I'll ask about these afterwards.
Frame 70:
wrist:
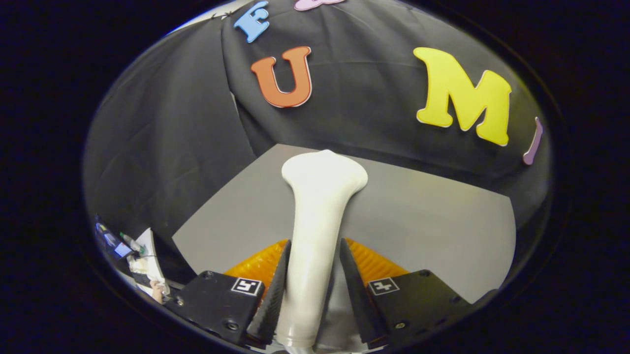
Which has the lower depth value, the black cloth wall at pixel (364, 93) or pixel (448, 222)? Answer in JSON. {"estimate": "pixel (448, 222)"}
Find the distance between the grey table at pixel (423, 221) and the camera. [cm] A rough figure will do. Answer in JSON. {"estimate_cm": 16}
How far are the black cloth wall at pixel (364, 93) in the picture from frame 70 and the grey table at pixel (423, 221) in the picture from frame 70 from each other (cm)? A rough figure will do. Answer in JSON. {"estimate_cm": 43}
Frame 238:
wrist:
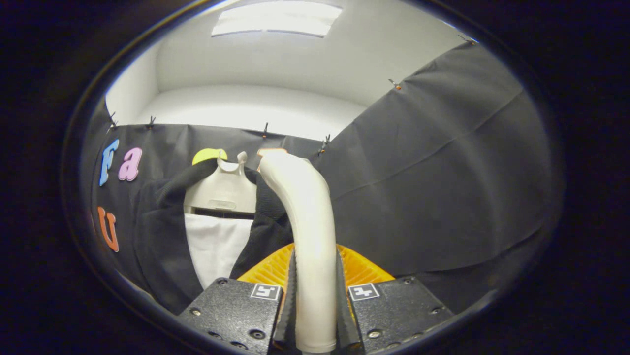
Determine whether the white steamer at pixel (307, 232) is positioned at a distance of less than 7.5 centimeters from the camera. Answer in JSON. {"estimate": false}
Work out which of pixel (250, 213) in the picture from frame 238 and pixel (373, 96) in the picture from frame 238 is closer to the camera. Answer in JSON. {"estimate": "pixel (250, 213) in the picture from frame 238"}
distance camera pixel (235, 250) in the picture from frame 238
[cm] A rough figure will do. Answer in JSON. {"estimate_cm": 18}
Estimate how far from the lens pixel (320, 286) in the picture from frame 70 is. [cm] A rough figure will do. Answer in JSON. {"estimate_cm": 10}
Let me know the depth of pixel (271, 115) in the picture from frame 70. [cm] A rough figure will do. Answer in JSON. {"estimate_cm": 60}
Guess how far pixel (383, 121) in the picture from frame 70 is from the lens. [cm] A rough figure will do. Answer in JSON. {"estimate_cm": 44}
